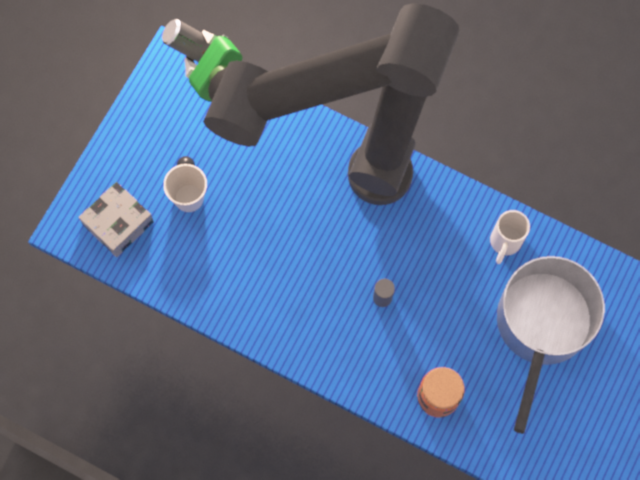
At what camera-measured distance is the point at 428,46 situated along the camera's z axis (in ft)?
6.846

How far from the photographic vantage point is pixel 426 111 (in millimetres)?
3652

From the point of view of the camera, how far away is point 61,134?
362.3 centimetres

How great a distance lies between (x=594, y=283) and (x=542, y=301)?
0.444ft

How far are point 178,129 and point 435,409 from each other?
0.816 metres

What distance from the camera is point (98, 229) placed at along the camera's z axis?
2.665m

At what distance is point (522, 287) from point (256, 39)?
4.458 ft

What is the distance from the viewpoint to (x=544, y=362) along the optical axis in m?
2.626

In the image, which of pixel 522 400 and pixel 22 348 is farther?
pixel 22 348

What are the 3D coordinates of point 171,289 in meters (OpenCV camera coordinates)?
(-0.307, 0.102, 2.688)

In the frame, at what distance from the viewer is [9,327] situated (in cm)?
346.6

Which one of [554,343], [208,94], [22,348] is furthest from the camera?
[22,348]

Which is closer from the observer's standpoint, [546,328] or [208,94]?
[208,94]

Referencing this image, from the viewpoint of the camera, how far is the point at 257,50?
145.68 inches

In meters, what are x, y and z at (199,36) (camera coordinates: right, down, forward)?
(-0.228, -0.384, 2.456)

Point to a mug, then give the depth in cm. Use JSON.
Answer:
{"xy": [509, 233], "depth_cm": 272.4}

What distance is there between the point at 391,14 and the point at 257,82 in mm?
1576

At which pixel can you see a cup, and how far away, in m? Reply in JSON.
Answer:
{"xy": [186, 187], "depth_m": 2.747}

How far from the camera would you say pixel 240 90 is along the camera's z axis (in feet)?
7.360
